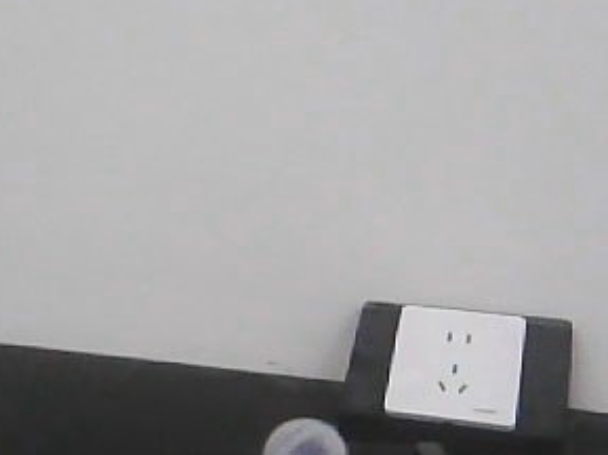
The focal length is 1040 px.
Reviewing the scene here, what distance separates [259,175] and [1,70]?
21.0 centimetres

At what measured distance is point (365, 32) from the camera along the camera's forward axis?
0.698 metres

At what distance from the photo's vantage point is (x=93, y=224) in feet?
2.605

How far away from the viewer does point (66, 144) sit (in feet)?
2.552

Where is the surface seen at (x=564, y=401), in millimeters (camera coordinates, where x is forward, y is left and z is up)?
(685, -173, -116)

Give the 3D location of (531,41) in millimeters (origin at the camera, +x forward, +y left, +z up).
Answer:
(673, -147, 121)

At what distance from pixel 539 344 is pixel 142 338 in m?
0.309

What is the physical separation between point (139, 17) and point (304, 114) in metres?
0.135

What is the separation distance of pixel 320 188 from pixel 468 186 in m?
0.105

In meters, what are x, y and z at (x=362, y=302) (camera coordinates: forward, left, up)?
(0.761, -0.044, -0.055)

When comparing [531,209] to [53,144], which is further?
[53,144]

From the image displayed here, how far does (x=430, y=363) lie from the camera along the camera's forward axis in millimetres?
707

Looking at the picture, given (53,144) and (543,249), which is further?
(53,144)

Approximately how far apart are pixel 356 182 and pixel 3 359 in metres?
0.319

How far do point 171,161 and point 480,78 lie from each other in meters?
0.233

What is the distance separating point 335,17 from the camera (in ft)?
2.294

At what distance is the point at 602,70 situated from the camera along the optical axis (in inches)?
26.32

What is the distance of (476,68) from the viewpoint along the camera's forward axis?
687 mm

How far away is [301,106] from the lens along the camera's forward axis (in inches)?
28.52

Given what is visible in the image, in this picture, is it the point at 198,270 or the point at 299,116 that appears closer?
the point at 299,116

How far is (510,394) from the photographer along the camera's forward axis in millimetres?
685
